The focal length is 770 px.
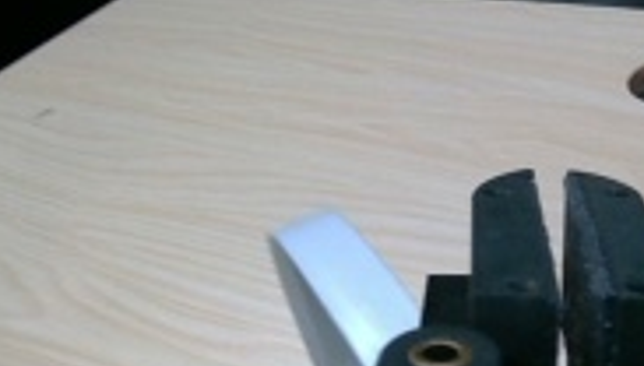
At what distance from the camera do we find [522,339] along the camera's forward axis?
7.6 cm

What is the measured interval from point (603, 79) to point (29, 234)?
1.182ft

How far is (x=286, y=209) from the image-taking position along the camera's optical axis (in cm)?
44.6

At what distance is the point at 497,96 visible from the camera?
470mm

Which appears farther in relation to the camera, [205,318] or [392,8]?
[392,8]

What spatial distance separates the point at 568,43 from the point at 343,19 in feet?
0.638

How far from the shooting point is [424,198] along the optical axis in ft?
1.364

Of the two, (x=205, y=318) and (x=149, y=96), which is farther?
(x=149, y=96)

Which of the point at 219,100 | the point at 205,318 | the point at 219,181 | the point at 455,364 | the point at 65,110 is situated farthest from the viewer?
the point at 65,110

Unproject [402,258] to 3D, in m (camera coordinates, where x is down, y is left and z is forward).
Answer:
(0.038, -0.041, 0.384)

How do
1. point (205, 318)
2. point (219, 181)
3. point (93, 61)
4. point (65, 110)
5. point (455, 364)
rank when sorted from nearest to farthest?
point (455, 364), point (205, 318), point (219, 181), point (65, 110), point (93, 61)

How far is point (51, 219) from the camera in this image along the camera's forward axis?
0.511 metres

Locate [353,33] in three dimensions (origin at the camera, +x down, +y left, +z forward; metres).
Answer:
(-0.114, -0.026, 0.589)

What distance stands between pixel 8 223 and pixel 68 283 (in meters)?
0.090

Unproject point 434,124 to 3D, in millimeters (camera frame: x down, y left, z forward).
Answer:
(-36, -70, 466)

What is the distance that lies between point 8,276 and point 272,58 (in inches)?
9.22

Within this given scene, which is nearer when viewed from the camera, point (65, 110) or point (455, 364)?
point (455, 364)

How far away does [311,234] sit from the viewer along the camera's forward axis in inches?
5.32

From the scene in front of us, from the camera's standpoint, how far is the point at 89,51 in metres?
0.701

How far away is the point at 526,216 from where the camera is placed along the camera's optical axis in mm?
92

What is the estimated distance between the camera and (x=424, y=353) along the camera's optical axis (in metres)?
0.072

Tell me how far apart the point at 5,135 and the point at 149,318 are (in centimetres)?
27.2

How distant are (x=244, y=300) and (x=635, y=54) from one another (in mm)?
282
